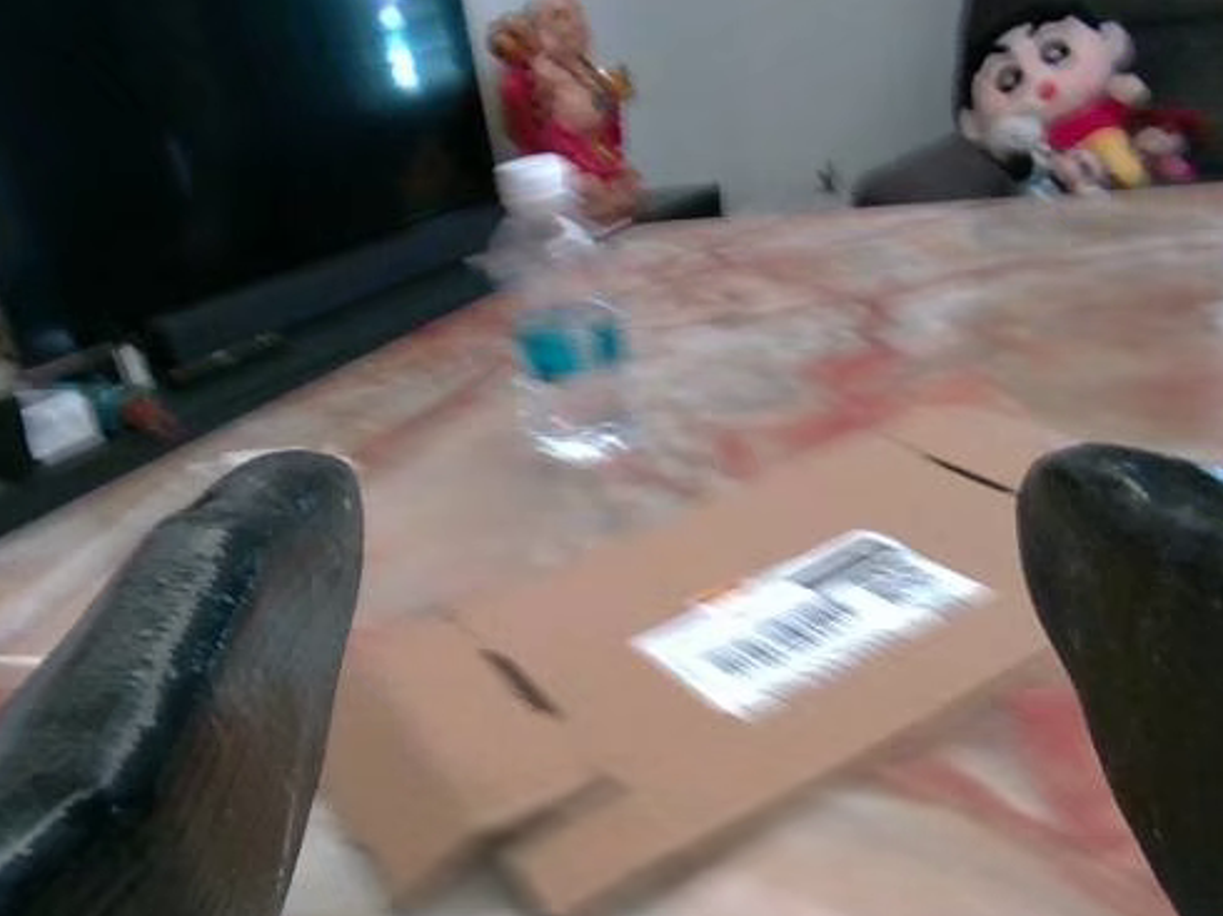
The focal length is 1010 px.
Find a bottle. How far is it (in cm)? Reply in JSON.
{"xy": [542, 255], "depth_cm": 43.5}
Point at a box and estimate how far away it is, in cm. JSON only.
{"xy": [582, 730], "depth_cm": 27.5}
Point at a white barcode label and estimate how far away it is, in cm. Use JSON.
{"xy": [764, 642], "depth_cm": 29.6}
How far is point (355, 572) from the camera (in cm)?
10.1
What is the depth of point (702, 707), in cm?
27.5
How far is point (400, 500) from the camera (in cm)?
47.2
